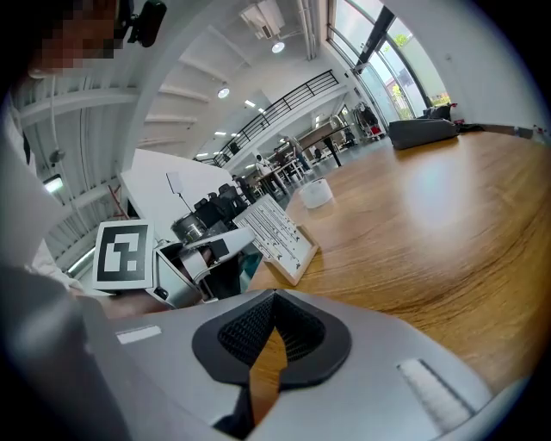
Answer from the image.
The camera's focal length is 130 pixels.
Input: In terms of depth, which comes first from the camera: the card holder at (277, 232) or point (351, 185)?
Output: card holder at (277, 232)
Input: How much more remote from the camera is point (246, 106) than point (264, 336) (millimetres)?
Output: 4365
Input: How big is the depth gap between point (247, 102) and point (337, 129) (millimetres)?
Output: 3045
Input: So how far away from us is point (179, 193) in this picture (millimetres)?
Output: 2017
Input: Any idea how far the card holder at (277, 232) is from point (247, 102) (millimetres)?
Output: 6697
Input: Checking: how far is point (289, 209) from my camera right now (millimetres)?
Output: 595
